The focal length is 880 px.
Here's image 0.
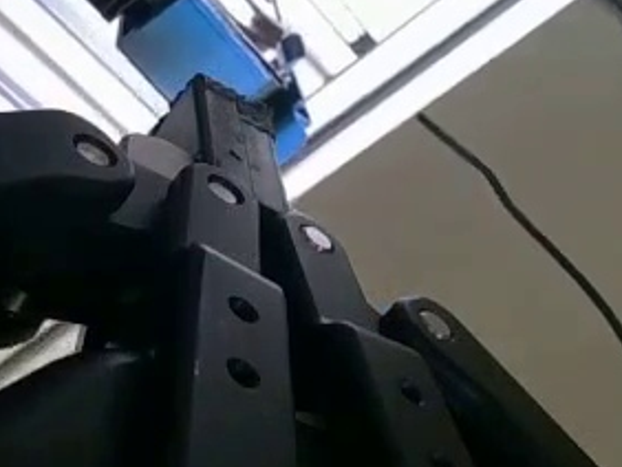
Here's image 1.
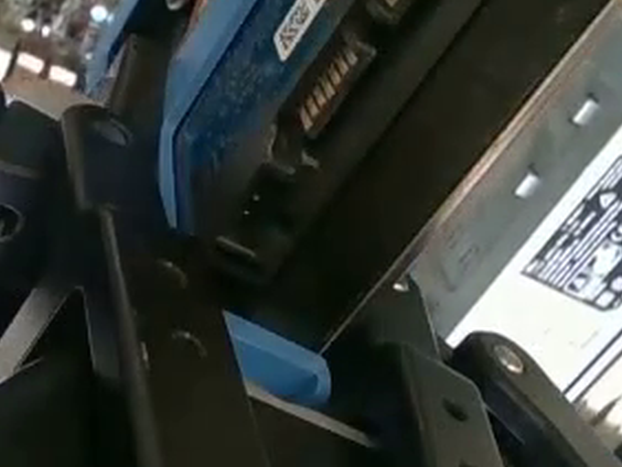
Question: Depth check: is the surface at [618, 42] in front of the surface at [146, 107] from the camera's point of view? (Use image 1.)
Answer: No

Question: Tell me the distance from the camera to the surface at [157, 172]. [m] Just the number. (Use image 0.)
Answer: 0.126

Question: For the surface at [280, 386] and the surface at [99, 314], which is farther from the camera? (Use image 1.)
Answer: surface at [280, 386]

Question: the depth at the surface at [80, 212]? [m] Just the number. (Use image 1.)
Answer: 0.101

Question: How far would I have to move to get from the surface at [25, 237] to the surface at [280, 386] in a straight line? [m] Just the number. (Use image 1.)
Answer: 0.037

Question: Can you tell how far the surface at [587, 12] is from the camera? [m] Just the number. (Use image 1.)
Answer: 0.093

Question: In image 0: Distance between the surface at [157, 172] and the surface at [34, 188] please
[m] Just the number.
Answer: 0.031

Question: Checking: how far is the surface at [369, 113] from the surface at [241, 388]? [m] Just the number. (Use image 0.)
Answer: 0.291

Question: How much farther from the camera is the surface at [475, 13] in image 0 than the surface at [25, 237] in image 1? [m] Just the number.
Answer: 0.239

